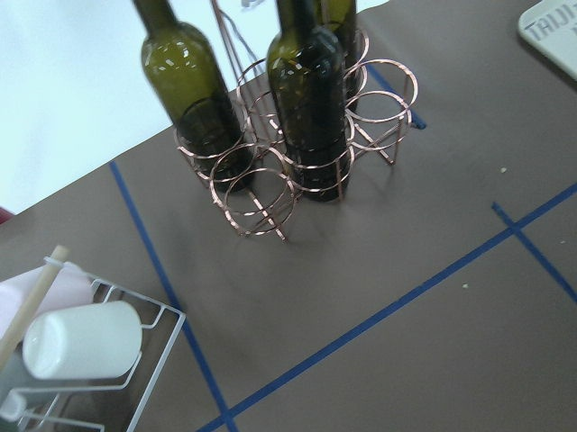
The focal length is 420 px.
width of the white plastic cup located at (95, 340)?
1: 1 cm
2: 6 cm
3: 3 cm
2
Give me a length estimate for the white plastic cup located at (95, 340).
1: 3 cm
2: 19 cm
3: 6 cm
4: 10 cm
4
